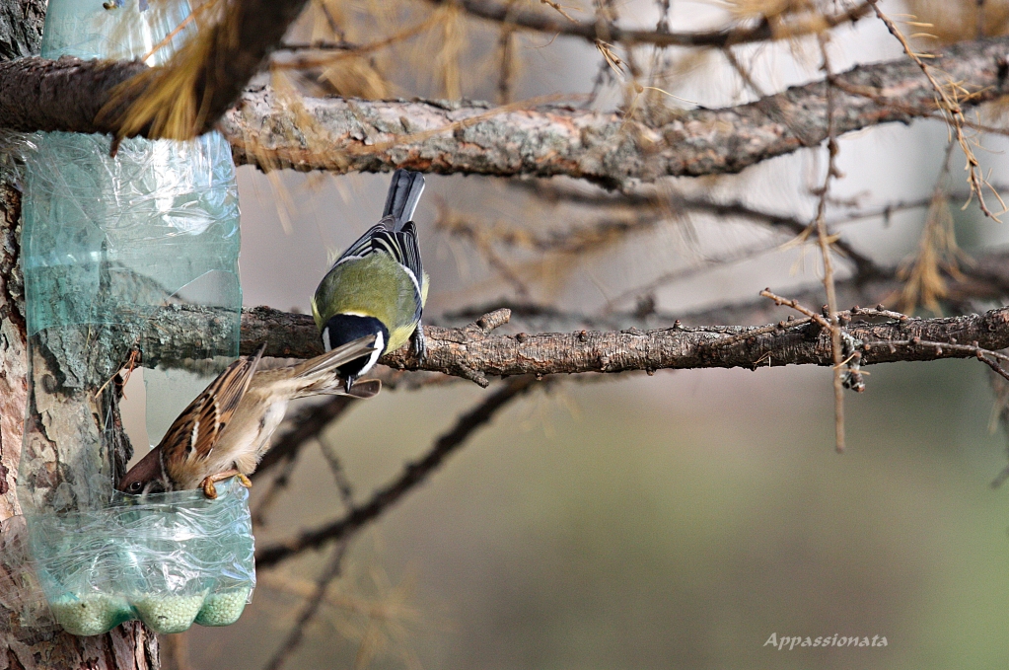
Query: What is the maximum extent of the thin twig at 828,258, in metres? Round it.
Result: 0.15 metres
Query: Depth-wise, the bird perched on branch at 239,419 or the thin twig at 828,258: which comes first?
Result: The thin twig
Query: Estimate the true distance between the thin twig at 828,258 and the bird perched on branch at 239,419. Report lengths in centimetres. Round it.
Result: 26 centimetres
